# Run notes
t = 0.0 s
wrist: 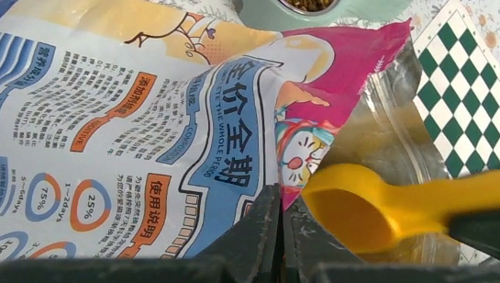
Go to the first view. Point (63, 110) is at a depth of 23.3 centimetres.
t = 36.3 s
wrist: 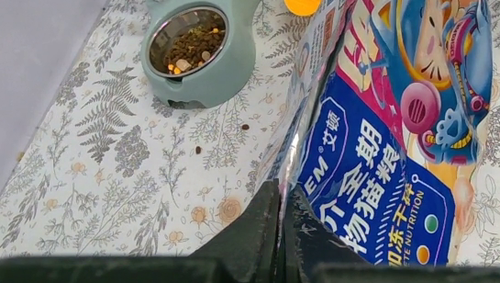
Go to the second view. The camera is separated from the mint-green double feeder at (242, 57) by 51.8 centimetres.
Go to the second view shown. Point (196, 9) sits 55.1 centimetres from the camera.
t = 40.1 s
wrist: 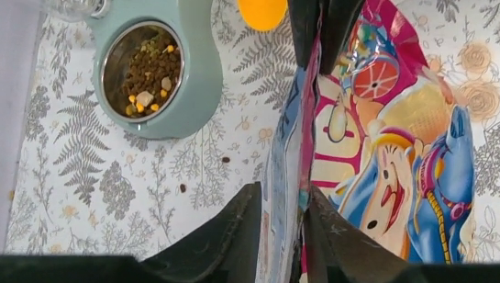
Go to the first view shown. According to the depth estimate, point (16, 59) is 25.7 centimetres from the camera.
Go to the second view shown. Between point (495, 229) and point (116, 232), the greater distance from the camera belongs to point (116, 232).
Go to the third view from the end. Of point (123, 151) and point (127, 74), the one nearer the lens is point (123, 151).
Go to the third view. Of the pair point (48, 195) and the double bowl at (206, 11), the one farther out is point (48, 195).
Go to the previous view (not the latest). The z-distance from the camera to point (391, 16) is 20.4 centimetres.
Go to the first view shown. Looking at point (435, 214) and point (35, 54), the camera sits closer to point (435, 214).
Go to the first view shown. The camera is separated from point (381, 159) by 23.5 centimetres.
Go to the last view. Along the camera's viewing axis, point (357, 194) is 17.4 centimetres out.
